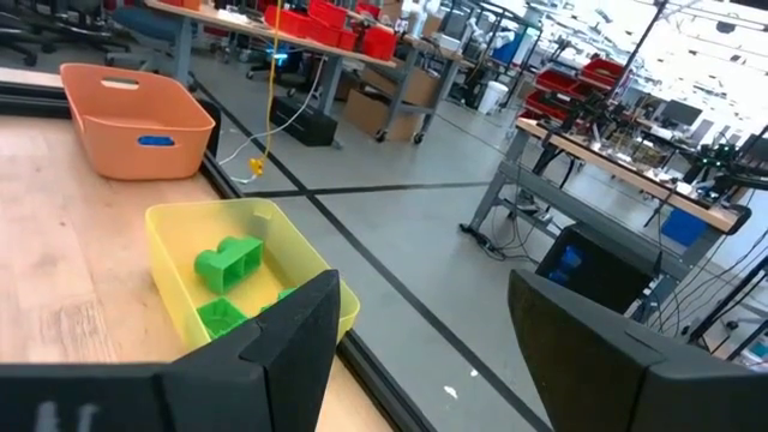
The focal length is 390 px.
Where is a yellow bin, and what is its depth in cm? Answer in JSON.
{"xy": [187, 227], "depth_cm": 37.3}
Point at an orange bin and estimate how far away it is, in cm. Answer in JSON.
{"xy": [169, 133], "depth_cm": 46.0}
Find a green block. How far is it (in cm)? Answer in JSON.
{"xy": [225, 265], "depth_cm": 35.9}
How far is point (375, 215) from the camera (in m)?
2.422
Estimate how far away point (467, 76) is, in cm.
522.6
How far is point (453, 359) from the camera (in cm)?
159.5
